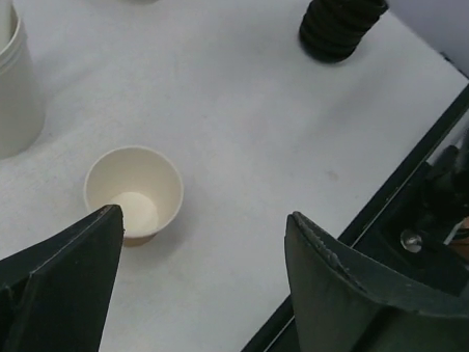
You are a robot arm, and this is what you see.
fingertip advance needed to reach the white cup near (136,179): 7 inches
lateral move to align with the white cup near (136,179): left by 3 inches
